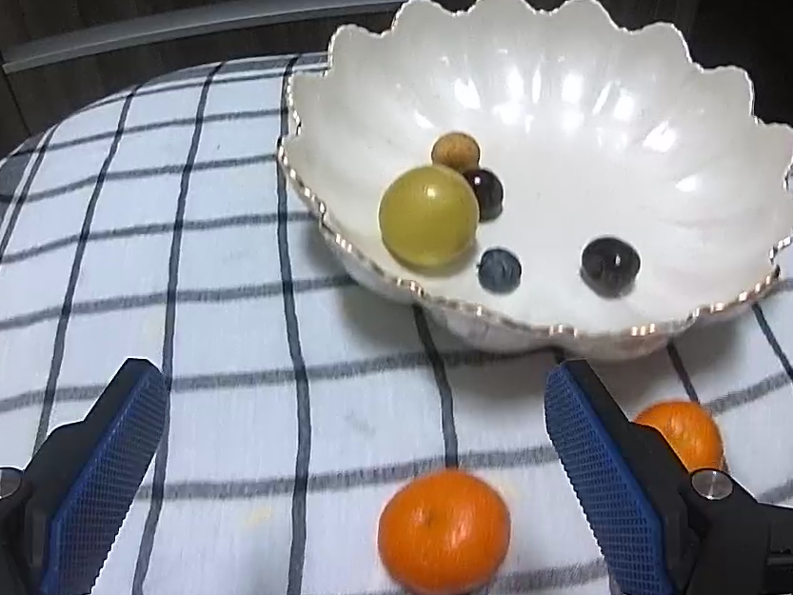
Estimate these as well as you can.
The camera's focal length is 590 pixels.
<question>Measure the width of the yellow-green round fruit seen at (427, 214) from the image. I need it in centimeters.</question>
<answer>Roughly 4.7 cm.</answer>
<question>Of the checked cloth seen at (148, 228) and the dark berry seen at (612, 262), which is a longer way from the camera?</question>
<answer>The checked cloth.</answer>
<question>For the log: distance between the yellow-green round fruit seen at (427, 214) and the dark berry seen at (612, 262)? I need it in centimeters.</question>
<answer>Roughly 9.2 cm.</answer>
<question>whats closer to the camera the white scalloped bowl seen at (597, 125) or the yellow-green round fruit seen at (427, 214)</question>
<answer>The yellow-green round fruit.</answer>
